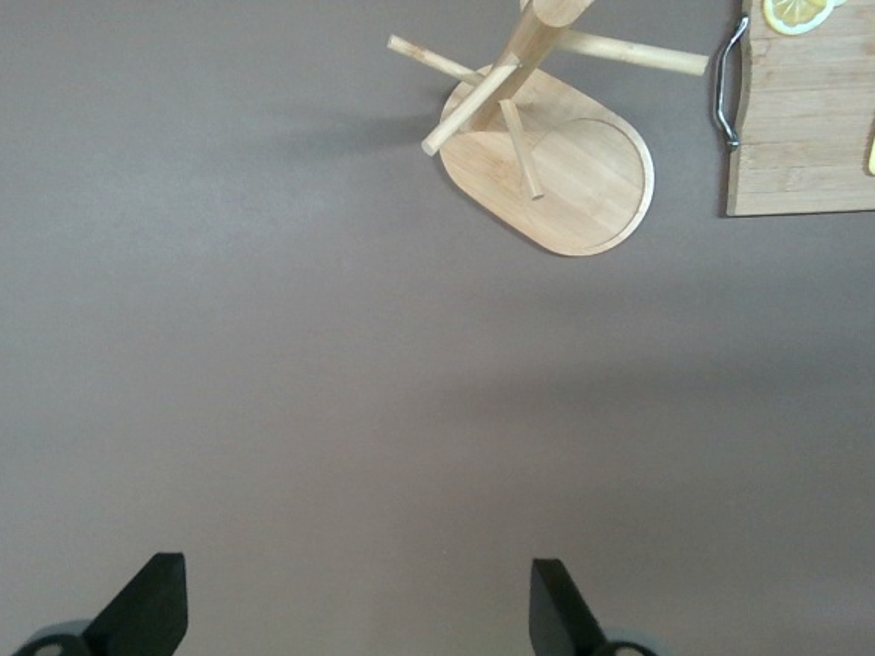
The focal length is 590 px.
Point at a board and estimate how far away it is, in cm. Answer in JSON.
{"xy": [806, 112], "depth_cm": 53.6}
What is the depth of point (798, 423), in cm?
61.9
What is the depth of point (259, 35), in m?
0.540
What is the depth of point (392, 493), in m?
0.638
